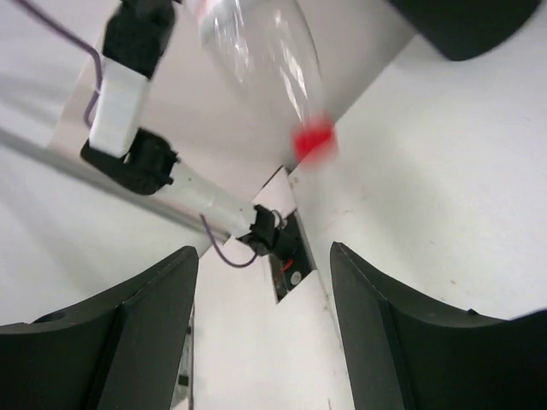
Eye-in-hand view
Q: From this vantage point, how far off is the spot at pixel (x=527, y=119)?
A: Depth: 47.0 centimeters.
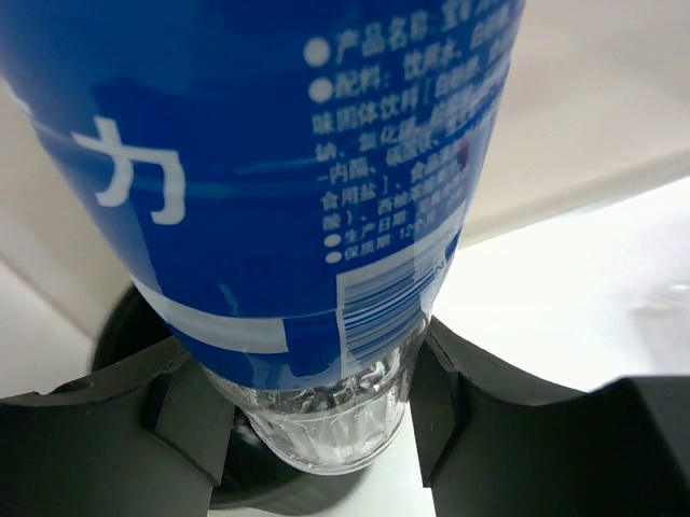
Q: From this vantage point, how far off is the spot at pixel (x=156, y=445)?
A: Depth: 7.1 centimeters.
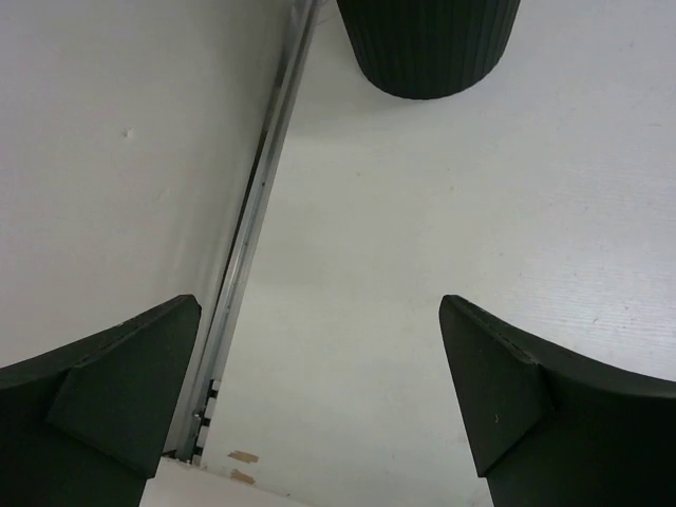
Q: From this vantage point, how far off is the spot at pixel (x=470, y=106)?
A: Depth: 46.6 centimeters.
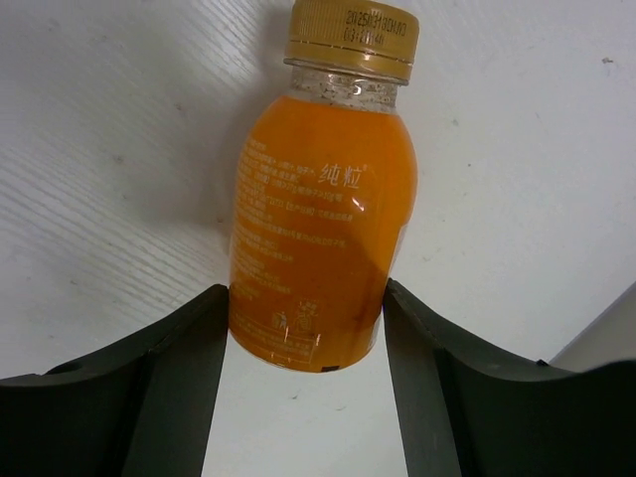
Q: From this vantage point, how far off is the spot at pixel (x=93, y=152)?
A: Depth: 14.3 centimeters.
